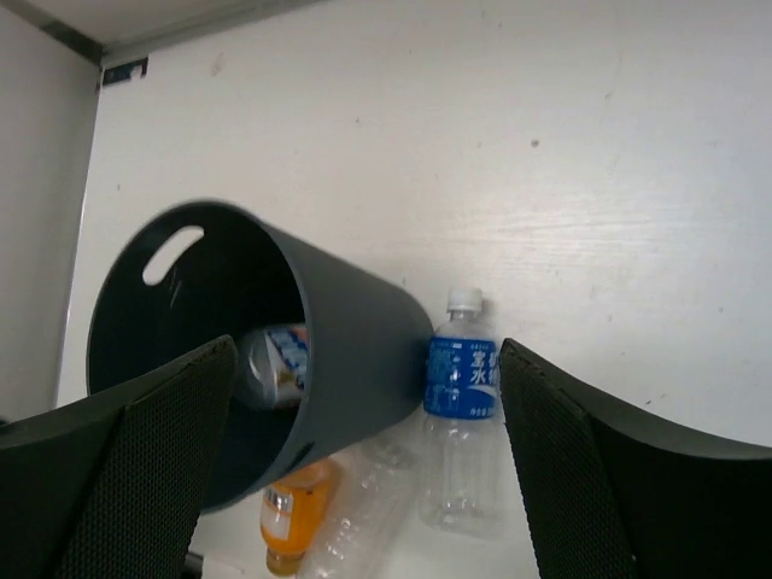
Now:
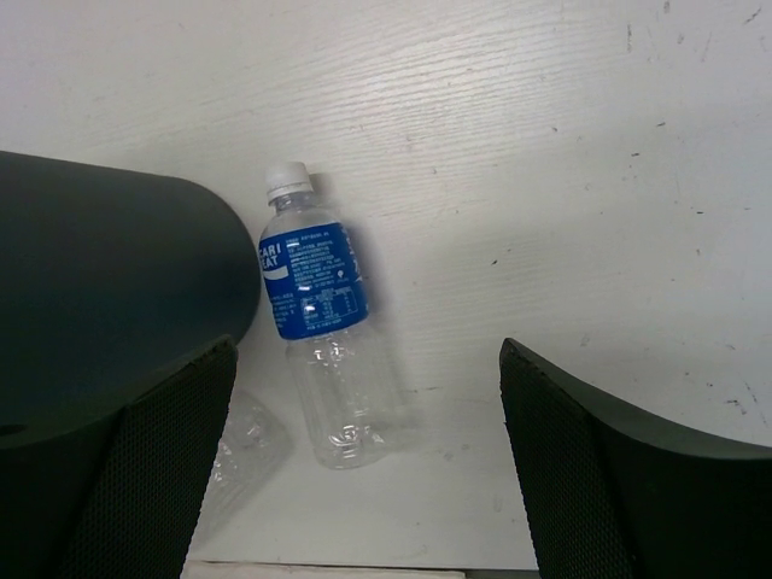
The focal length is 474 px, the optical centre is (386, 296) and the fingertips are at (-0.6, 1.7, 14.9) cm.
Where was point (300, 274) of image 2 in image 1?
[454, 369]
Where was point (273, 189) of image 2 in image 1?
[453, 304]
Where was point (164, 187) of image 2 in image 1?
[384, 284]
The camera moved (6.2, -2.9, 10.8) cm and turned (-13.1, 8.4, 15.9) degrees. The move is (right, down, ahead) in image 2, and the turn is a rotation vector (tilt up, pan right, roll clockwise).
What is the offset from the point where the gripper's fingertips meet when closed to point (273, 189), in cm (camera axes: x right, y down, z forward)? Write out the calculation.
In image 1: (453, 304)
Lens distortion: small
Without the rotation = (453, 304) rotated by (13.1, -8.4, -15.9) degrees = (369, 186)
Shift in x = 369 − 273 = 96 px
Pixels from centre = 369 − 386 = -17 px
Depth = (focal length × move right − pixels from centre × move ahead) / shift = (474 × 6.2 − (-17) × 10.8) / 96 = (2938.8 − (-183.6)) / 96 = 3122.4 / 96 = 32.5 cm
Right of the camera = (x − centre x) × depth / focal length = (273 − 386) × 32.5 / 474 = -7.7 cm
Down from the camera = (y − centre y) × depth / focal length = (189 − 296) × 32.5 / 474 = -7.3 cm
From the fingertips = (right, down, depth) − fingertips = (-7.7, -7.3, 32.5) − (-0.6, 1.7, 14.9) = (-7.1, -9.0, 17.6) cm
Between the fingers? no
